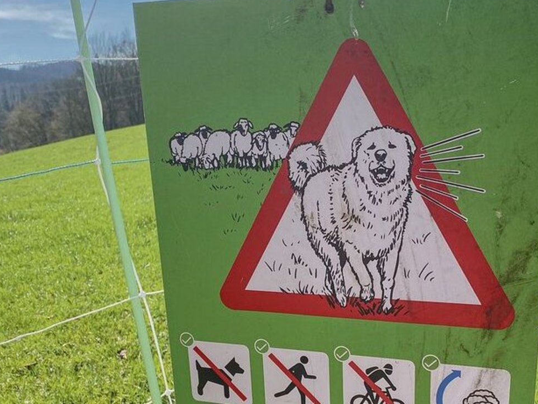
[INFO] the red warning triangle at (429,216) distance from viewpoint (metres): 0.64
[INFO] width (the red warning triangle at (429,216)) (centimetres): 25
